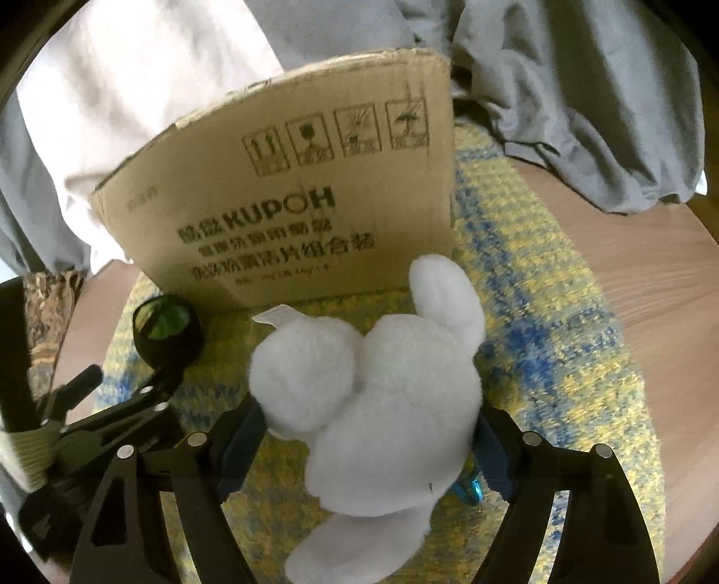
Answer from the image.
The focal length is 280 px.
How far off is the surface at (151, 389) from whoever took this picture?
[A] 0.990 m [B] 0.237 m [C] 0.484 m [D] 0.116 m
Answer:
[D] 0.116 m
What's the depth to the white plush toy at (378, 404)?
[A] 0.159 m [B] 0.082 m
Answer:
[B] 0.082 m
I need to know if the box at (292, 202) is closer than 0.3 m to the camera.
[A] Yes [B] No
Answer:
[A] Yes
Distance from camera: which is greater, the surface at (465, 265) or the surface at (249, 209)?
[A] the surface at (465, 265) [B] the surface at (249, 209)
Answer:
[A] the surface at (465, 265)
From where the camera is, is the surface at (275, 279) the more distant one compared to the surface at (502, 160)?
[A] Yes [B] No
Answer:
[B] No
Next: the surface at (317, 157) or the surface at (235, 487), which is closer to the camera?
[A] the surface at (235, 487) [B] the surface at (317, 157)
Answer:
[A] the surface at (235, 487)
